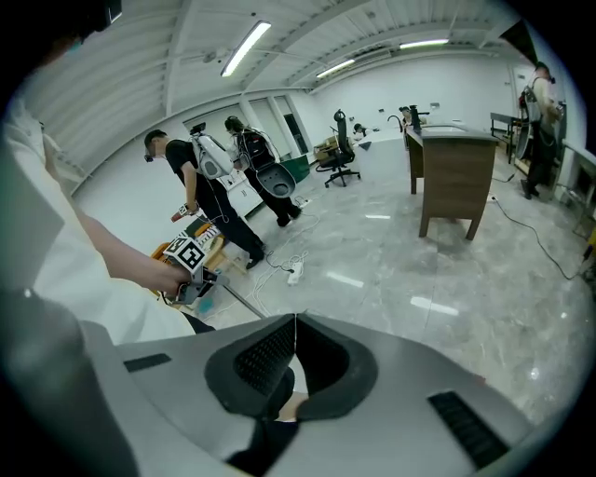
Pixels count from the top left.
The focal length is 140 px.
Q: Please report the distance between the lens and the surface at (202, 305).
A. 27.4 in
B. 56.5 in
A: B. 56.5 in
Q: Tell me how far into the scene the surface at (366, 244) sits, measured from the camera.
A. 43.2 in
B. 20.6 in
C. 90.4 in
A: A. 43.2 in
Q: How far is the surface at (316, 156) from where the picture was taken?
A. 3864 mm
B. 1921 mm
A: A. 3864 mm
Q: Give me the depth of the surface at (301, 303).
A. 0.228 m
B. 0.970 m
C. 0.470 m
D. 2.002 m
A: B. 0.970 m
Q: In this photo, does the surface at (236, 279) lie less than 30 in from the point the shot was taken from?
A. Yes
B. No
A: B. No
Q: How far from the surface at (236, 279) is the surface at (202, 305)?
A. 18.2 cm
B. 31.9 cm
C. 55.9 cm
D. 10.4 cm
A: C. 55.9 cm
